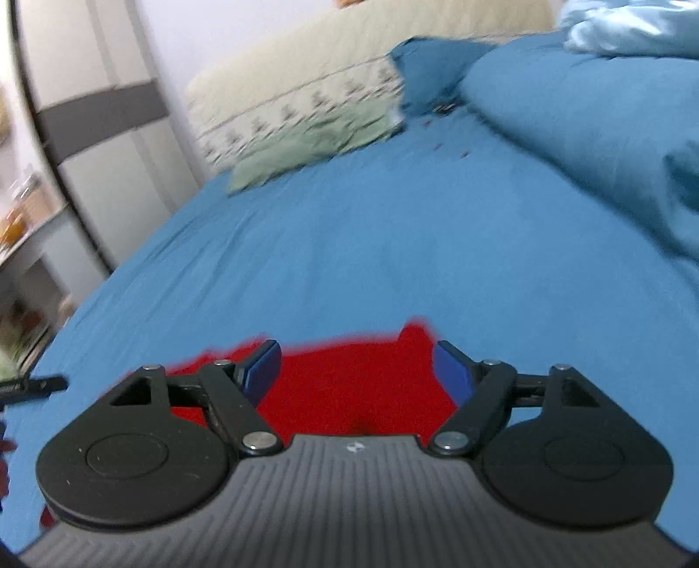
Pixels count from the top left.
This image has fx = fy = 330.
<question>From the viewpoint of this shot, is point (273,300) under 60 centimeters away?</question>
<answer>Yes</answer>
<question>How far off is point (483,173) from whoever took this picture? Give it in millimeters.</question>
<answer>Point (483,173) lies at roughly 508 millimeters from the camera.</answer>
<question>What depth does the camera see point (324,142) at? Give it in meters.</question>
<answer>Point (324,142) sits 0.997 meters from the camera.</answer>
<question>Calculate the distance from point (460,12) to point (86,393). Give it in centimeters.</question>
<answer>The direct distance between point (460,12) and point (86,393) works out to 174.3 centimeters.</answer>
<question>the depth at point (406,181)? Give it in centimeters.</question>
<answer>From the viewpoint of this photo, point (406,181) is 60.5 centimeters away.</answer>
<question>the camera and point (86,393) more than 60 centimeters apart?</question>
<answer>No</answer>
